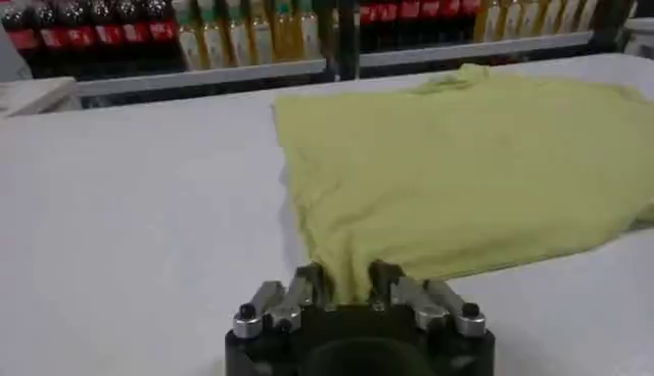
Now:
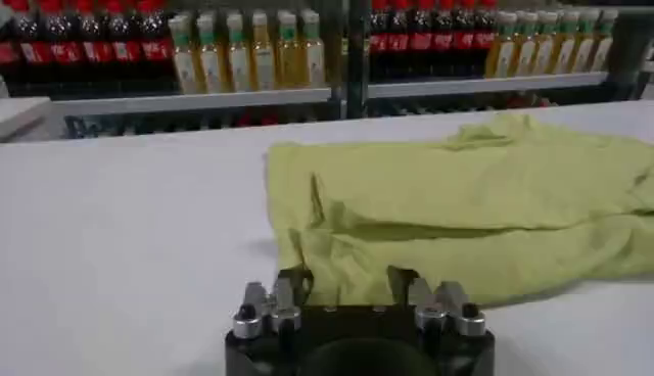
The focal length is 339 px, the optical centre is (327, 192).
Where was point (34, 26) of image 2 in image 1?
[50, 12]
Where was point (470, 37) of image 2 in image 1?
[457, 3]
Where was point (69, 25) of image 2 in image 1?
[81, 10]
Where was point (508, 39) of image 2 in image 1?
[494, 3]
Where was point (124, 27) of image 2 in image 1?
[131, 9]
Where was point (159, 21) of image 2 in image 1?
[163, 3]
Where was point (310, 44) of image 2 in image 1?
[304, 17]
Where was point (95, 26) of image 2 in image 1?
[105, 10]
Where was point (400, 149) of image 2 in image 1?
[377, 102]
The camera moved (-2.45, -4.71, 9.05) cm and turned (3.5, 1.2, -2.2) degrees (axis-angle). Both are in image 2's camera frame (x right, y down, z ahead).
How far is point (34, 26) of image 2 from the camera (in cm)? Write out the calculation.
In image 1: (50, 12)
Lens distortion: small
Corrected for the turn = (50, 12) rotated by (-3.5, -1.2, 2.2) degrees = (54, 25)
Parallax in x = 54 - 34 = 20 px
Pixels from centre = 54 - 327 = -273 px
Depth = (focal length * move right - pixels from centre * move ahead) / parallax = (339 * (-2.45) - (-273) * 9.05) / 20 = (-830.55 - (-2470.65)) / 20 = 1640.1 / 20 = 82.0 cm
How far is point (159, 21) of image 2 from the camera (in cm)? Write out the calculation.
In image 1: (163, 3)
Lens distortion: small
Corrected for the turn = (163, 3) rotated by (-3.5, -1.2, 2.2) degrees = (166, 22)
Parallax in x = 166 - 159 = 7 px, too small to triangulate
Depth by eye ≈ 87.4 cm
